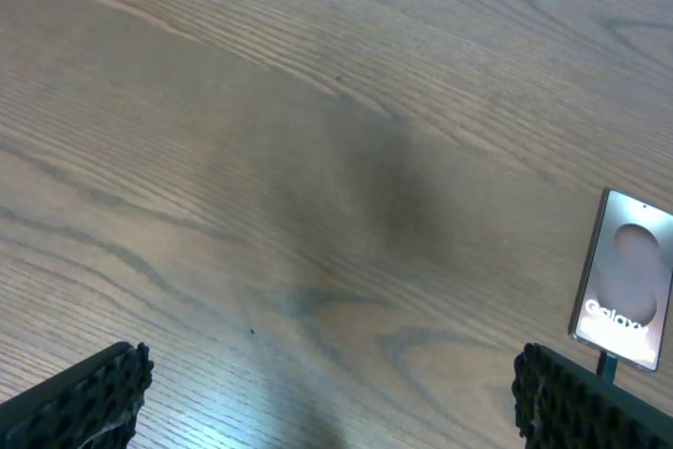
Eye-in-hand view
| lateral correction for the phone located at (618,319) | right |
| the phone approach-axis distance ahead of gripper (mm) | 225 |
